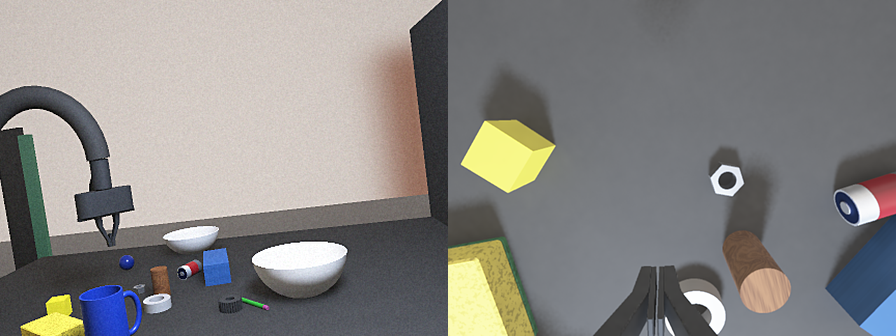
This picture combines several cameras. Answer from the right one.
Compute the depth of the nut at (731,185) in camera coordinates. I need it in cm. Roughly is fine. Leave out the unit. 23
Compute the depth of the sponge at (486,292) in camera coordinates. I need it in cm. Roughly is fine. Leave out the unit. 21
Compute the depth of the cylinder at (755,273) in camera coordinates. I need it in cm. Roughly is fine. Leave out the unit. 18
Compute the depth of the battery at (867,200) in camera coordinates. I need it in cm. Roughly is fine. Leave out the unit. 21
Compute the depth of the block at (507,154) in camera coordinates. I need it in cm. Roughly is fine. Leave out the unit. 19
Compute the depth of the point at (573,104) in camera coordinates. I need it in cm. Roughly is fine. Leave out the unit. 22
